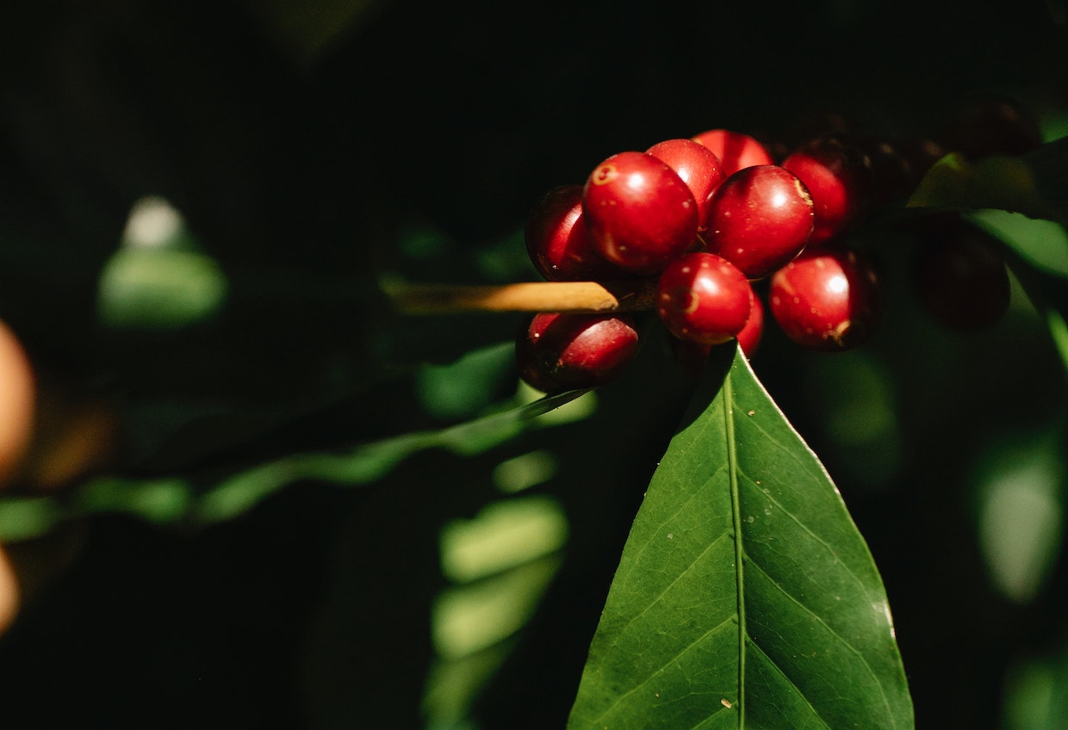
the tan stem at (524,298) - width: 0.3 centimetres
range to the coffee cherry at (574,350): 12.8 centimetres
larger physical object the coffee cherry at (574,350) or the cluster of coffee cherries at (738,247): the cluster of coffee cherries
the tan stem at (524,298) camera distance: 11.9 centimetres
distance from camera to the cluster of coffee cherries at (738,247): 12.7 centimetres
